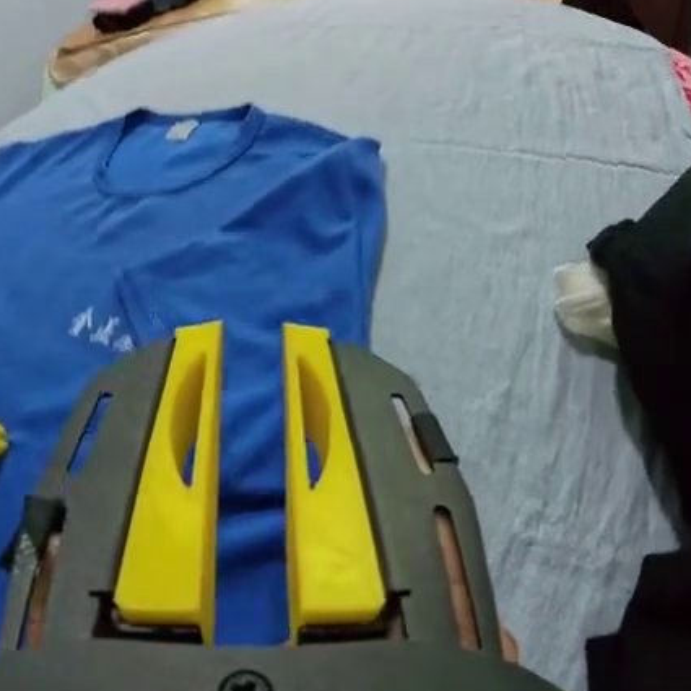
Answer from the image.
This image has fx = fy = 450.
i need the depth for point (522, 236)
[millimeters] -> Roughly 314 mm.
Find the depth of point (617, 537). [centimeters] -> Close to 20.8 cm.
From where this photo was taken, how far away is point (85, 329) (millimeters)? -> It's 313 mm away.
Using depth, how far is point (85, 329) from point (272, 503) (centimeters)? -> Close to 21.0 cm.
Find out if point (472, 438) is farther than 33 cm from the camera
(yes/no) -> No
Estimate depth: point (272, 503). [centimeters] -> About 22.8 cm.
